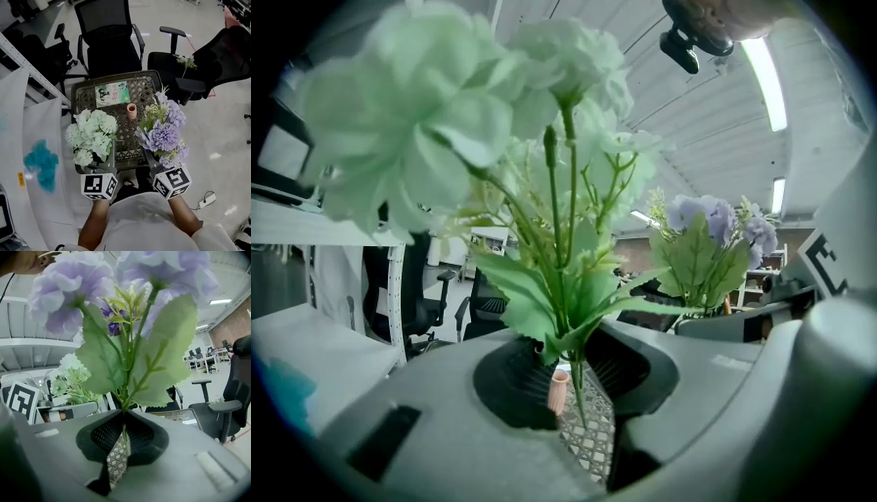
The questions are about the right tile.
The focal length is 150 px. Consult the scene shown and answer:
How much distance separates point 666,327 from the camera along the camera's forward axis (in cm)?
74.5

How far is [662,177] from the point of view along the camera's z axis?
7.269ft

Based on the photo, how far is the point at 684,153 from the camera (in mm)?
1624

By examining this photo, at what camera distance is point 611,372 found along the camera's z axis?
0.234 feet

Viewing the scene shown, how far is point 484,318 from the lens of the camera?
99.4 centimetres

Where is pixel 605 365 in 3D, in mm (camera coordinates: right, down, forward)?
(25, 73, 78)

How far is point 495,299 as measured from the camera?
1.063 metres

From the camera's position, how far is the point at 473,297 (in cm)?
97.5

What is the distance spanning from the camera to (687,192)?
225.6 centimetres

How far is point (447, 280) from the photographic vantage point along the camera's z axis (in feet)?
2.900
